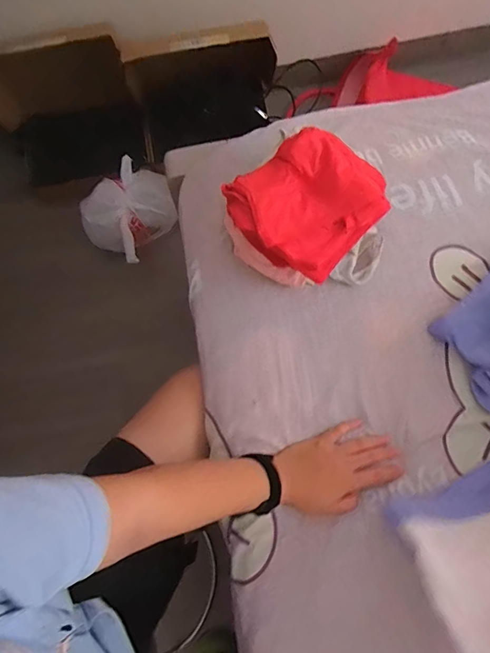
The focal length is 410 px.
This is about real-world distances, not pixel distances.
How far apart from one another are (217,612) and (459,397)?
2.517 ft

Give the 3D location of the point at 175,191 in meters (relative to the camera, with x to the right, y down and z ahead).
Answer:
(-0.117, -0.226, 0.694)

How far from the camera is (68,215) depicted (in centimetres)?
112.0

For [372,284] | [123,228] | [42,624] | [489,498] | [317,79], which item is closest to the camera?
[42,624]

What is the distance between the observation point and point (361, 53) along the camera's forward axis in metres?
1.287

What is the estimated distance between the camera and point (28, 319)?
1.176 meters

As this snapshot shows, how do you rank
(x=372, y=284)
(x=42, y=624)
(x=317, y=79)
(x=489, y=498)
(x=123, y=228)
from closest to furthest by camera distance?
1. (x=42, y=624)
2. (x=489, y=498)
3. (x=372, y=284)
4. (x=123, y=228)
5. (x=317, y=79)

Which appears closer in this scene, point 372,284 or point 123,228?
point 372,284

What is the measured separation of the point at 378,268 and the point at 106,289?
2.755ft

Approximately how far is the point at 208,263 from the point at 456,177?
0.405 metres

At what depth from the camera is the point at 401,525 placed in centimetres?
44.3

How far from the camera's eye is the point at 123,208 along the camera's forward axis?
107.0 centimetres

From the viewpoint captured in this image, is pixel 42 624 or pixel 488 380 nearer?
pixel 42 624

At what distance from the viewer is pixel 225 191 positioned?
0.517 metres

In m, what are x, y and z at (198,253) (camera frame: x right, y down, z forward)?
(-0.069, -0.110, 0.620)

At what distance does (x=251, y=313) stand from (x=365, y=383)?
185 millimetres

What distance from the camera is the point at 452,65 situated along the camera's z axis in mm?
1433

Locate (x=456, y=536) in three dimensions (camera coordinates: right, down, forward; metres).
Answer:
(0.222, 0.222, 0.435)

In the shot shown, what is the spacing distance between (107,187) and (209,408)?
0.785 m

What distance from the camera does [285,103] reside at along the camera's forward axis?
1269mm

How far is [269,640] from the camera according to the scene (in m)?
0.486

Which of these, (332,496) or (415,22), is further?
(415,22)

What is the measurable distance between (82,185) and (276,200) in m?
0.816
